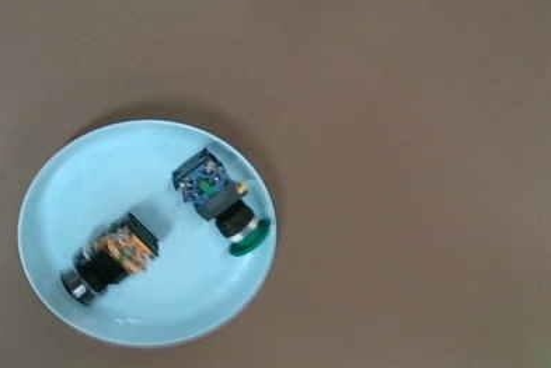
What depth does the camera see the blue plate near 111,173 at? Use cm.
Somewhere near 39.3 centimeters.

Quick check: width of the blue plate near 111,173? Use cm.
roughly 18.4 centimeters

